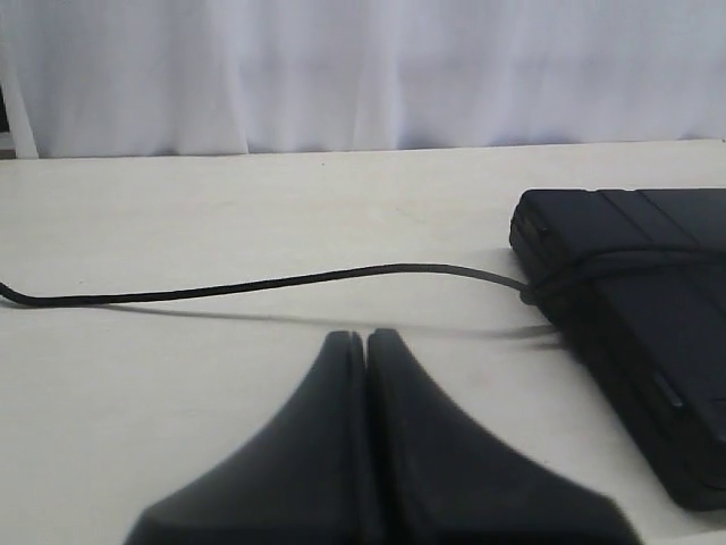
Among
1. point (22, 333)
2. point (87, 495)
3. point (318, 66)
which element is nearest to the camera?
point (87, 495)

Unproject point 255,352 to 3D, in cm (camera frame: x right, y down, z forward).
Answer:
(-7.4, 7.4, 39.5)

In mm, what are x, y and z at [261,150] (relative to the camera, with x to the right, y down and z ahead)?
(-122, -119, 686)

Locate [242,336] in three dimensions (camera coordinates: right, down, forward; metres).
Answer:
(-0.087, 0.065, 0.407)

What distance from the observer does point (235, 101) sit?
64.0 cm

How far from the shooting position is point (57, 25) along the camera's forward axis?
1.816 ft

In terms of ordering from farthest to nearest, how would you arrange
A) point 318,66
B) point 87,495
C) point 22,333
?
point 318,66, point 22,333, point 87,495

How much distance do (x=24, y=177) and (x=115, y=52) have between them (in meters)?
0.162

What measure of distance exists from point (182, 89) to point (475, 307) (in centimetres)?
40.0

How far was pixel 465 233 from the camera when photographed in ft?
1.822

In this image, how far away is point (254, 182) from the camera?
620mm

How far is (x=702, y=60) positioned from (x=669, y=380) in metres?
0.631

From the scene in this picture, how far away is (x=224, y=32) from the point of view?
59.5cm

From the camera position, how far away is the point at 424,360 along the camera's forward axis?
40.0cm

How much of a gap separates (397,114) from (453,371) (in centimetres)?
40.5

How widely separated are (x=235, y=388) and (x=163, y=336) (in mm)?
76

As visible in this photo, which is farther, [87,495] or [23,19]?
[23,19]

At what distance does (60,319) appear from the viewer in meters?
0.411

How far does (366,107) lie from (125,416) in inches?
18.30

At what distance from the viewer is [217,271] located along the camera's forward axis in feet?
1.551

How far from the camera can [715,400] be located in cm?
29.8

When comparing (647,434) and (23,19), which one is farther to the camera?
(23,19)

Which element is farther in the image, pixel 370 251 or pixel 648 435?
pixel 370 251
